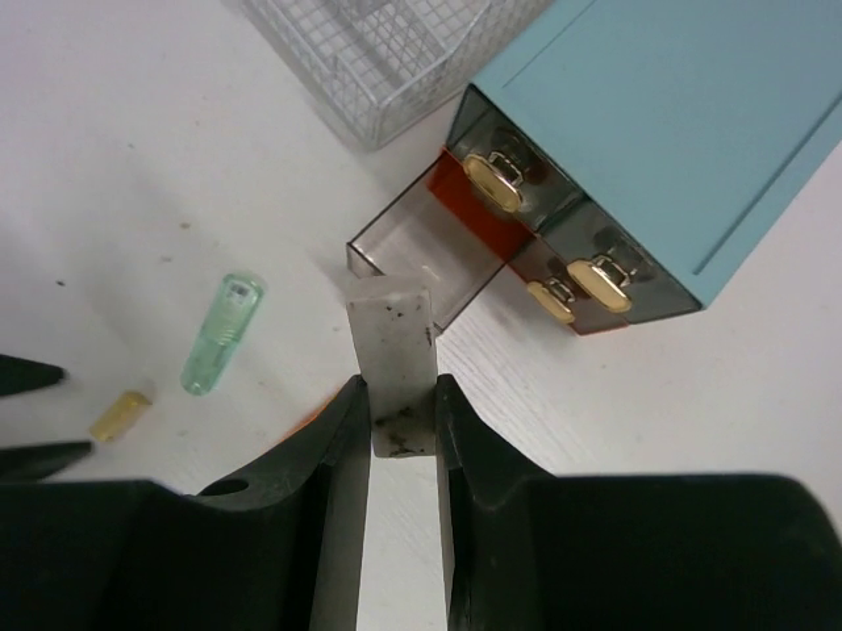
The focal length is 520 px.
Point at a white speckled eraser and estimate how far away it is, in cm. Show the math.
Location: (392, 349)
Edges: (363, 377), (437, 367)
Apparent size = √((437 − 363)² + (377 − 367)²) = 75 px
Real size ≈ 2.0 cm
Depth = focal length × real size / apparent size = 520 × 2.0 / 75 = 13.9 cm
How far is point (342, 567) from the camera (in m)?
0.099
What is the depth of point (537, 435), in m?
0.382
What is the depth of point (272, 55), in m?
0.392
